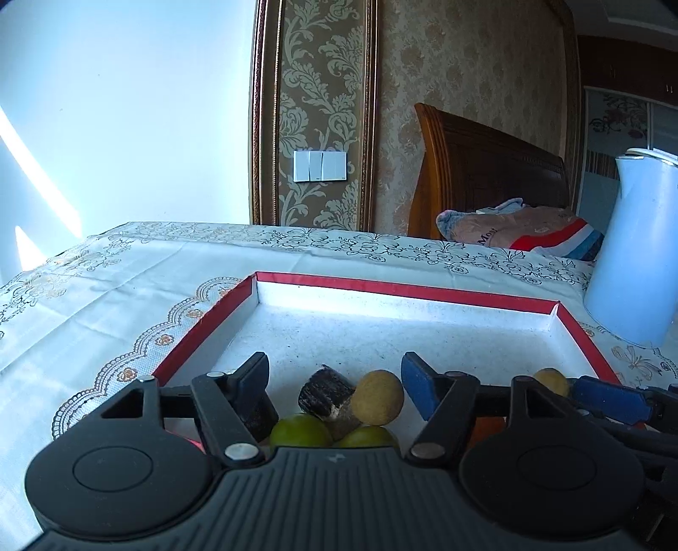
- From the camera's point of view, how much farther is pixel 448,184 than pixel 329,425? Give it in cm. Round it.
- 93cm.
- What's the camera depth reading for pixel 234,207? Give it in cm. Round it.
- 82cm.
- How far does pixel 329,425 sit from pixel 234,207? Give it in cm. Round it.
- 77cm.
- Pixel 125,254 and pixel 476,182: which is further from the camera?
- Pixel 476,182.
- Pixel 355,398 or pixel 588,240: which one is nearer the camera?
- Pixel 355,398.
